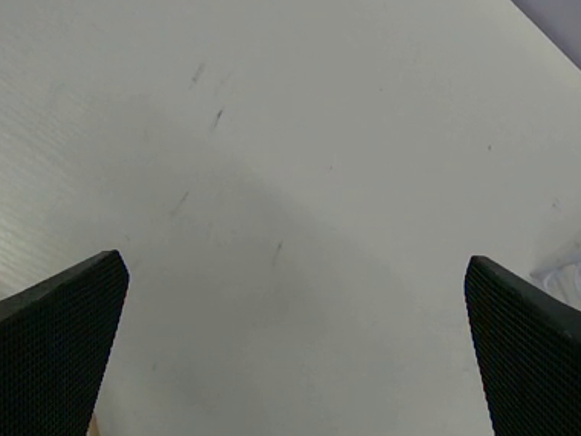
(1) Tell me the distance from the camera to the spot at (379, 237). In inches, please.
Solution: 15.5 inches
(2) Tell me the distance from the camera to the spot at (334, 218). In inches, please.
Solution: 14.9 inches
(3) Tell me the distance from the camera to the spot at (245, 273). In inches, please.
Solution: 13.5 inches
